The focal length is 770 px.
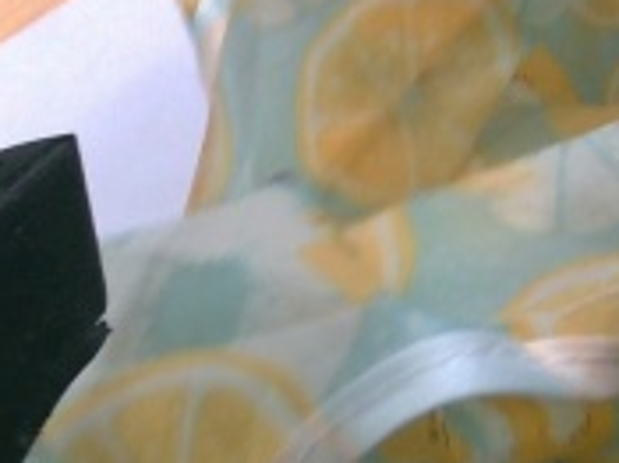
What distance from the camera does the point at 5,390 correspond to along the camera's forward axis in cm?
7.7

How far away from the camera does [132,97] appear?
365mm

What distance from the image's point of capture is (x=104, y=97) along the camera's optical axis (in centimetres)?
36.5

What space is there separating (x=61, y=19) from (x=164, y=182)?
0.121 m

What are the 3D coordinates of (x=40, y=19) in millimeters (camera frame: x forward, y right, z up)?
(428, -141, 113)

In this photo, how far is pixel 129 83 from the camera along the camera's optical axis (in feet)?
1.216

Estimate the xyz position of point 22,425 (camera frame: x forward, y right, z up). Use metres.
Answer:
(0.080, -0.028, -0.019)

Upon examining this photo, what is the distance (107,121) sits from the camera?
1.169 feet

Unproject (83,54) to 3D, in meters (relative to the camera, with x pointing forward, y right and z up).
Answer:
(0.383, -0.107, 0.084)

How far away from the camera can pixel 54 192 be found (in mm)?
83

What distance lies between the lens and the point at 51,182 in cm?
8.2

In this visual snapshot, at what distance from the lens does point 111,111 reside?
36.0 cm

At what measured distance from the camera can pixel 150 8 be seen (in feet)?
1.324
